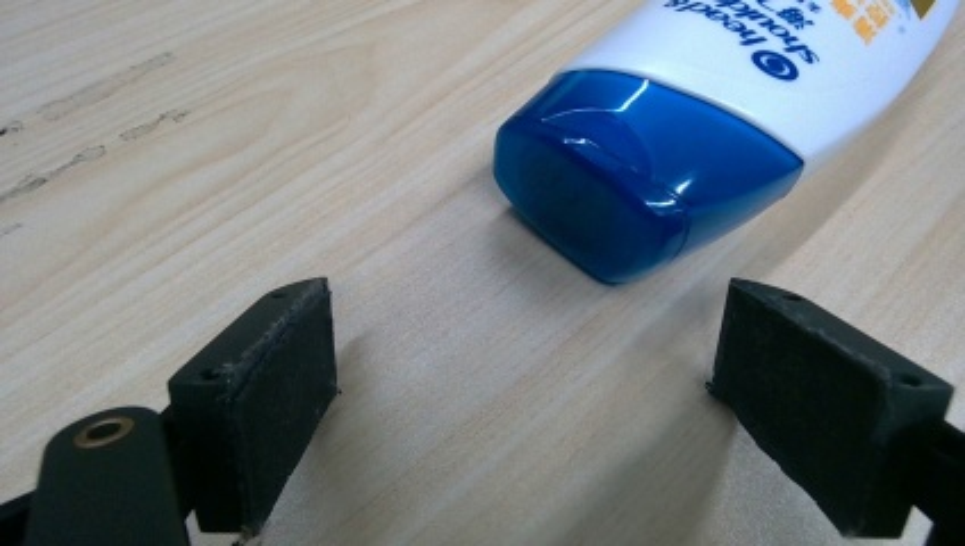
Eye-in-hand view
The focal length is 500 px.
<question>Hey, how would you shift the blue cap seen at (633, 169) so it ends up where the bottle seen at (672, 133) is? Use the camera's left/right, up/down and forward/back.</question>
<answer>0.8 centimeters right, 0.7 centimeters up, 0.3 centimeters forward</answer>
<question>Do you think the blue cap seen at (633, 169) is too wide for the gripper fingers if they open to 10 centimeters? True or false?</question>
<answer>False</answer>
